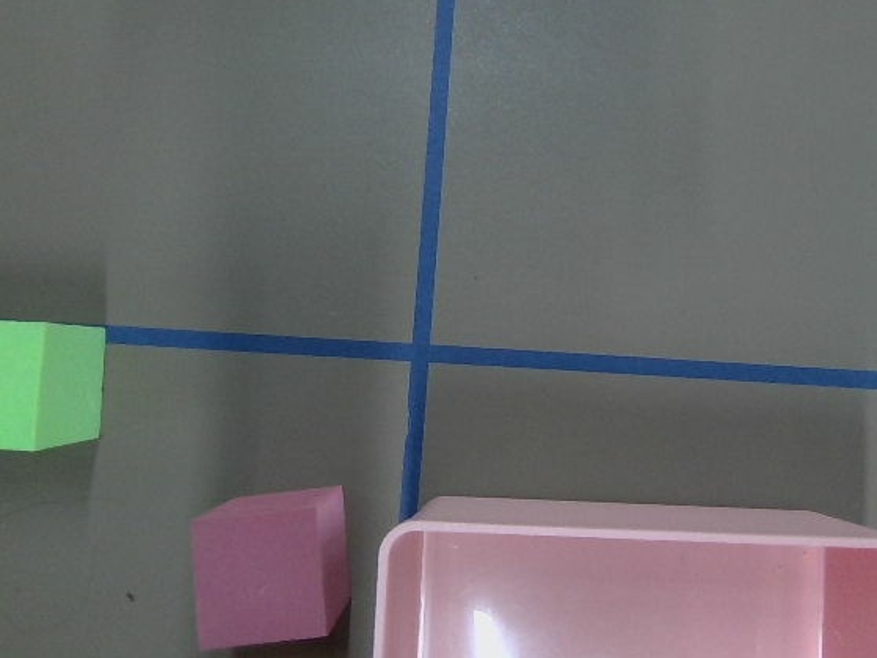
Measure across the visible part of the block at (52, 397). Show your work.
Physical size ≈ 6.0 cm
Edge pixels: (52, 324), (52, 446)
Size in the image = 446 − 324 = 122 px
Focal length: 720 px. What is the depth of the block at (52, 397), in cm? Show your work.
Distance = focal length × physical size ÷ size in the image = 720 × 6.0 ÷ 122 = 35.4 cm
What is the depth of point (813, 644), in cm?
40.7
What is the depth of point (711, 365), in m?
0.417
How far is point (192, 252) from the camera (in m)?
0.410
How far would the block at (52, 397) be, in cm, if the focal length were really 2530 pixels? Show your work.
Distance = focal length × physical size ÷ size in the image = 2530 × 6.0 ÷ 122 = 124.4 cm
